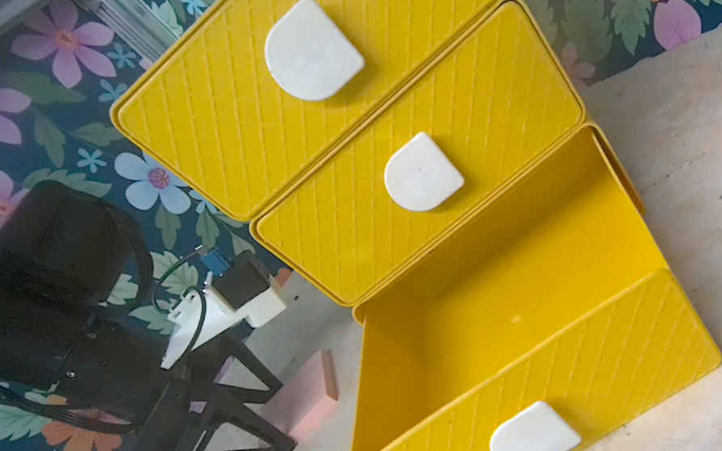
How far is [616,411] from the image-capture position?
22.5 centimetres

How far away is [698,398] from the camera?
0.208 metres

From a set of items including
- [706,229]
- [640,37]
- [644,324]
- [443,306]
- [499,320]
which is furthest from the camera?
[640,37]

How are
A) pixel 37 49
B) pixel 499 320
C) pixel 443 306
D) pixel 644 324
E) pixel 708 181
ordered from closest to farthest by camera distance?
pixel 644 324 → pixel 708 181 → pixel 499 320 → pixel 443 306 → pixel 37 49

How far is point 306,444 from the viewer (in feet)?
1.511

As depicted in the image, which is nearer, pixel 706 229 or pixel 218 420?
pixel 706 229

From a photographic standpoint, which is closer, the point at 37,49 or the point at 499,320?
the point at 499,320

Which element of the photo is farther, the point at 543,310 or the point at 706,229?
the point at 543,310

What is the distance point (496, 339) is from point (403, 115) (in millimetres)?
143

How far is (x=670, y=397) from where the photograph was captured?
0.218 m

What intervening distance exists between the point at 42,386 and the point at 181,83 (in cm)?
23.8

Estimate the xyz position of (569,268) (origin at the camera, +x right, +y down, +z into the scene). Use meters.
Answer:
(0.134, 0.024, 0.332)

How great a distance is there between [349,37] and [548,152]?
115mm

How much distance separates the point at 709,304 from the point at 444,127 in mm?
165

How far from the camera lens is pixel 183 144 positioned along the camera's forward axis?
12.50 inches

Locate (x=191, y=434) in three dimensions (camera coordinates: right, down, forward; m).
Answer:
(-0.116, 0.144, 0.437)

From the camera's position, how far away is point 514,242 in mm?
404

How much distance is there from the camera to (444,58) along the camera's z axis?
0.286 meters

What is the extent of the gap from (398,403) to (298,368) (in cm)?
25.1

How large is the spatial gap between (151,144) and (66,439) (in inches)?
21.57

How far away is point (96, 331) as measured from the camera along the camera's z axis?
0.441m

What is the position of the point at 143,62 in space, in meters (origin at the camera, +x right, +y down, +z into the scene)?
(-0.258, -0.188, 0.873)

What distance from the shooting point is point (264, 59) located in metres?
0.295
